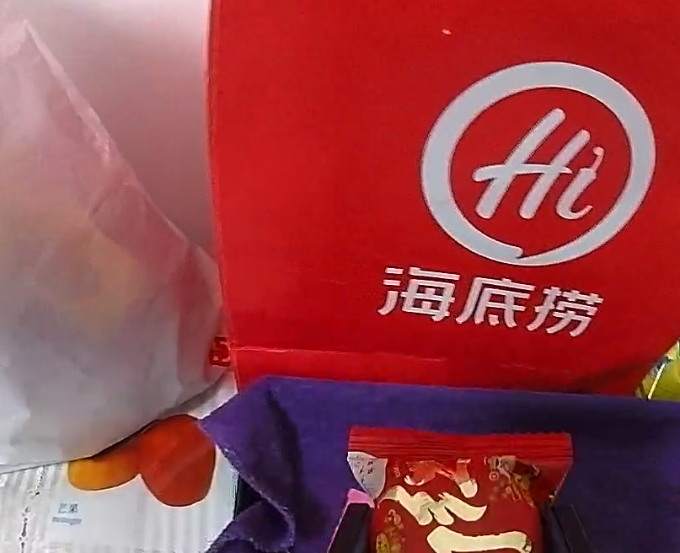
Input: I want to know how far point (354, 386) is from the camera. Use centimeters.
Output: It's 23.6 centimeters away.
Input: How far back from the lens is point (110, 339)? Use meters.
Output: Somewhere near 0.201 meters.
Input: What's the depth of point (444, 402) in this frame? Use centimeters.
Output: 23.8 centimeters or so.
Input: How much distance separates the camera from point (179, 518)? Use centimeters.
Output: About 21.6 centimeters.
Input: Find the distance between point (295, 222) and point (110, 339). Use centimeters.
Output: My estimate is 9.1 centimeters.
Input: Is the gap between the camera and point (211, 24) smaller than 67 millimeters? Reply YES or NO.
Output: NO.
